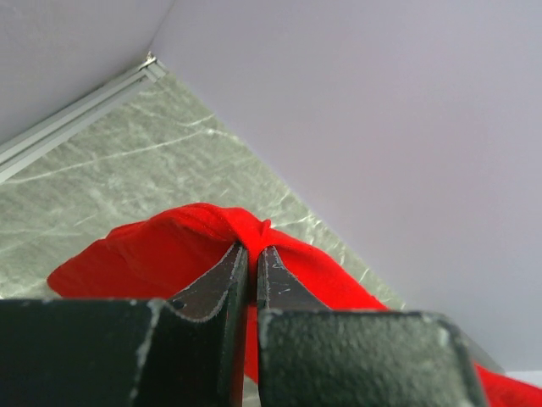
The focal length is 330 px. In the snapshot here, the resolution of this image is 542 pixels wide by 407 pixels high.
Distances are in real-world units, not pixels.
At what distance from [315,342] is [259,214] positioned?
0.62 metres

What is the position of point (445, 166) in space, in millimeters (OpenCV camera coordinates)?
(314, -70, 587)

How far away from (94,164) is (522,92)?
2.066 ft

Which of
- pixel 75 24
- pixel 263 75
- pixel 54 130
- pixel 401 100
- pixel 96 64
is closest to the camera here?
pixel 75 24

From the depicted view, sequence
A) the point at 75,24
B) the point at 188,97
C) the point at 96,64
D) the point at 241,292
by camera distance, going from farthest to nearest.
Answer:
the point at 188,97 > the point at 96,64 > the point at 75,24 > the point at 241,292

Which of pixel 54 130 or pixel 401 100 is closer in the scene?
pixel 54 130

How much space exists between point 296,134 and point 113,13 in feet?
1.18

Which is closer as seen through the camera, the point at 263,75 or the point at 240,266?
the point at 240,266

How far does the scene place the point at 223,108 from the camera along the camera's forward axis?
2.202 feet

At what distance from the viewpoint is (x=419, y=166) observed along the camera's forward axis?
0.60 m

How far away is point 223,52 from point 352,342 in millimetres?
642

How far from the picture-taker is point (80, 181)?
456mm

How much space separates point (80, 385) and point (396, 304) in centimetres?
89.4

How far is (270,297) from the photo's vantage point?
81 mm

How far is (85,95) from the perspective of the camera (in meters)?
0.53

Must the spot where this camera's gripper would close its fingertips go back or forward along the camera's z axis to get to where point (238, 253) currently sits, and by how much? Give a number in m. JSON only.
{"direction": "back", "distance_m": 0.029}

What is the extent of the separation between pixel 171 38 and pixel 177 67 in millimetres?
53

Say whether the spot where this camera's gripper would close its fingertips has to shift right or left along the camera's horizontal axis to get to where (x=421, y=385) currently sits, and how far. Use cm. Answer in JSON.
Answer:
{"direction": "right", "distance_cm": 1.9}

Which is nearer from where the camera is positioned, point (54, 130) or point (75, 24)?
point (75, 24)

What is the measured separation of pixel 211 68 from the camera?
0.62 metres

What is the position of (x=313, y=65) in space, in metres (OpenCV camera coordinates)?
(0.074, -0.236, 0.557)

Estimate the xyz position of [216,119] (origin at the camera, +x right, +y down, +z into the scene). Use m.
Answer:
(-0.109, -0.177, 0.677)

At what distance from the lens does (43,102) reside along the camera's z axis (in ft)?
1.47

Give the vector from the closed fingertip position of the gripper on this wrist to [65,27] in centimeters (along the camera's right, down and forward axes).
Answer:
(-22.5, -21.9, 22.1)

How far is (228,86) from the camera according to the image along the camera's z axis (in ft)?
2.10

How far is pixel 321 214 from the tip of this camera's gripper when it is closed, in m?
0.63

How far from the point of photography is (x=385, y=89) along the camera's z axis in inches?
21.26
